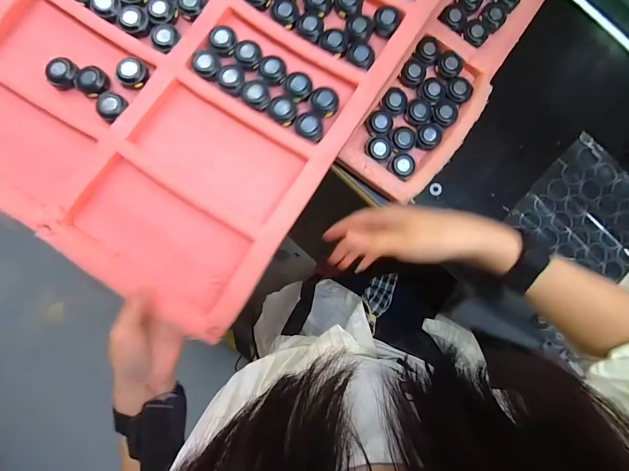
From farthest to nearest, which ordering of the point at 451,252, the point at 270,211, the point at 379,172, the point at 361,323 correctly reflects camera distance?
the point at 361,323, the point at 379,172, the point at 270,211, the point at 451,252

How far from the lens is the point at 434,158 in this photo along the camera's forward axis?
13.59 inches

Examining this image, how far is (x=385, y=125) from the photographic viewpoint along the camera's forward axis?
1.121 ft

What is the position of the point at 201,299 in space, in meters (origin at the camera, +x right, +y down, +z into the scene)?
(-0.106, 0.060, 0.284)

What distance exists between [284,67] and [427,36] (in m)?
0.181

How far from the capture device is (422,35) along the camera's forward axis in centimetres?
34.6

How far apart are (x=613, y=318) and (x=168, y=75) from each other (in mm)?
437

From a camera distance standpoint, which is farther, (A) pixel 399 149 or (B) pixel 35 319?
(B) pixel 35 319

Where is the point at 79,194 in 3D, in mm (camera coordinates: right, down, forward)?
(-222, -39, 285)

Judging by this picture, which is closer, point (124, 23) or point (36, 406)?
point (124, 23)

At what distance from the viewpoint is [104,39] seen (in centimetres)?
31.1

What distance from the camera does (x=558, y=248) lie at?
0.368 meters

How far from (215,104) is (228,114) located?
17mm

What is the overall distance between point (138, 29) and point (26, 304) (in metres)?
1.368

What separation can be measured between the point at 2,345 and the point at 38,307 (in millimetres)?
162

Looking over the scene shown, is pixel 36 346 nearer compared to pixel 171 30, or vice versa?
pixel 171 30

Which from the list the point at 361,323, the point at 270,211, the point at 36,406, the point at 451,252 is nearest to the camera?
the point at 451,252

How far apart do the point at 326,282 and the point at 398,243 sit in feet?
1.028

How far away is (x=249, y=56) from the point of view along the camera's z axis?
1.021 ft

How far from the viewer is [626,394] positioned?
0.709 ft

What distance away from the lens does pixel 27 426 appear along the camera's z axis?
115.8cm

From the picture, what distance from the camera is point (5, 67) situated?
307 mm

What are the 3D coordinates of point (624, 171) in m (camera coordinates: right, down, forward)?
(0.378, -0.078, 0.367)
